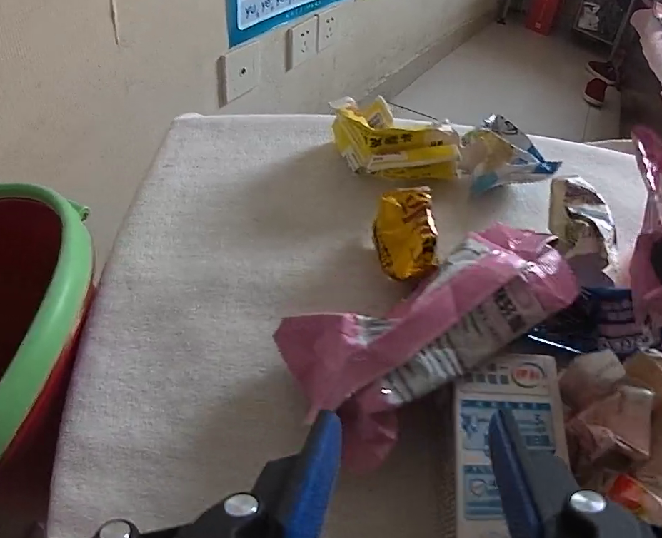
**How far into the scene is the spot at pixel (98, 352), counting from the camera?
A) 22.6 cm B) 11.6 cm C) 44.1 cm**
A

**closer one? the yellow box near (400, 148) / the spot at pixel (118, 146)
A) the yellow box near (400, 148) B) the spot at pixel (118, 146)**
A

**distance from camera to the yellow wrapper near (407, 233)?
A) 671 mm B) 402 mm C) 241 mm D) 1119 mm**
C

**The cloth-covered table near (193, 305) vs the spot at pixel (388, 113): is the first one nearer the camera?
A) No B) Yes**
B

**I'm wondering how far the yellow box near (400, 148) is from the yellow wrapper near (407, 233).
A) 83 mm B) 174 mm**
A

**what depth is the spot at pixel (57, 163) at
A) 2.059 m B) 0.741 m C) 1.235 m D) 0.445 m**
D

